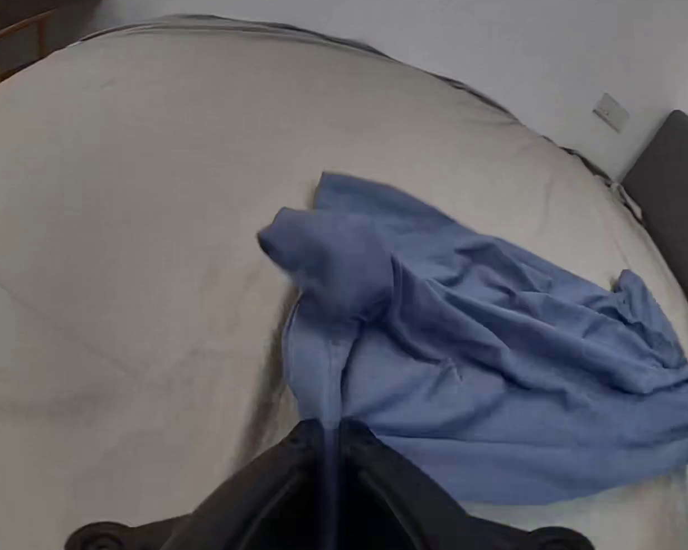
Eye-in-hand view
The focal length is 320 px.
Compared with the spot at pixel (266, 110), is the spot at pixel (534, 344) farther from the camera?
No.
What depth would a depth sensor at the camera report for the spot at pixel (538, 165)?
Roughly 0.632 meters.
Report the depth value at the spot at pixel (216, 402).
Roughly 0.152 meters.
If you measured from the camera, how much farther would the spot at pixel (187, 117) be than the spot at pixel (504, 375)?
Roughly 0.111 meters.
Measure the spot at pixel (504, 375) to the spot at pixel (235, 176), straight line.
Roughly 0.282 meters.
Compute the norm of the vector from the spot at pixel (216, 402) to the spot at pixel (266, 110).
Roughly 0.369 meters.
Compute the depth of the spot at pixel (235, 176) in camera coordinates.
Roughly 0.273 meters.
